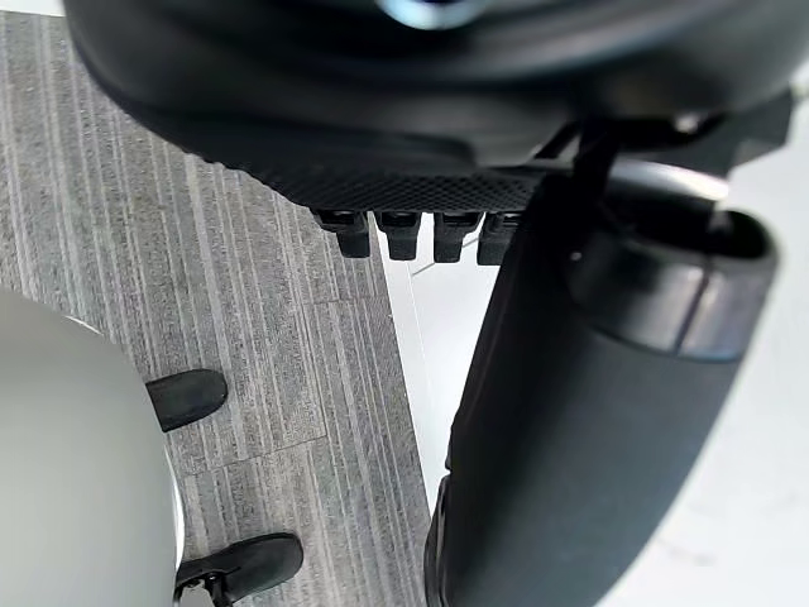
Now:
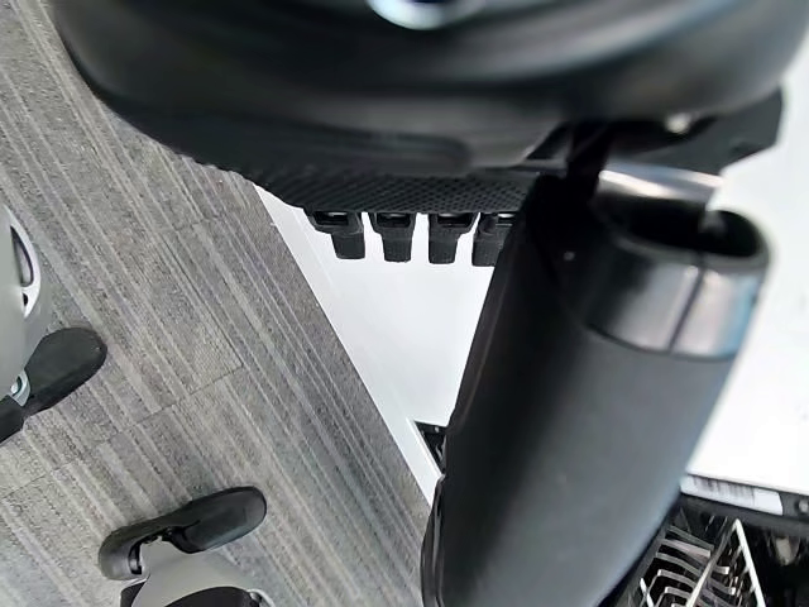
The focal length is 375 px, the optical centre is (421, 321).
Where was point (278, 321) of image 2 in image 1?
[368, 402]
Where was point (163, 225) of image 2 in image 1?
[306, 298]
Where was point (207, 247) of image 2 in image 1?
[333, 323]
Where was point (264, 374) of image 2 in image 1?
[341, 449]
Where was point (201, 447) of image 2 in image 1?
[267, 504]
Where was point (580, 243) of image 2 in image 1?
on the gripper
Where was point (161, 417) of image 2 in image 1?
[245, 466]
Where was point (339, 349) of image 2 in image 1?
[411, 442]
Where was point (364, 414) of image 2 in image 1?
[416, 515]
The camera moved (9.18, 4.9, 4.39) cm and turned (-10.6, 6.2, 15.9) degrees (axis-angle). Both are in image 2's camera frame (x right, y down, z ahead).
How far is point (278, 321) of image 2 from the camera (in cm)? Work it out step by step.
In image 1: (368, 402)
Lens distortion: small
With the camera's turn undone = (368, 402) rotated by (10.6, -6.2, -15.9) degrees = (343, 350)
Parallax in x = 343 − 278 = 65 px
Pixels from centre = 343 − 421 = -78 px
Depth = (focal length × move right − pixels from centre × move ahead) ÷ parallax = (375 × 9.18 − (-78) × 4.39) ÷ 65 = (3442.5 − (-342.42)) ÷ 65 = 3784.92 ÷ 65 = 58.2 cm
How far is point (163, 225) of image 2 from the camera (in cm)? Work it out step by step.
In image 1: (306, 298)
Lens distortion: small
With the camera's turn undone = (306, 298) rotated by (10.6, -6.2, -15.9) degrees = (245, 266)
Parallax in x = 245 − 163 = 82 px
Pixels from centre = 245 − 421 = -176 px
Depth = (focal length × move right − pixels from centre × move ahead) ÷ parallax = (375 × 9.18 − (-176) × 4.39) ÷ 82 = (3442.5 − (-772.64)) ÷ 82 = 4215.14 ÷ 82 = 51.4 cm
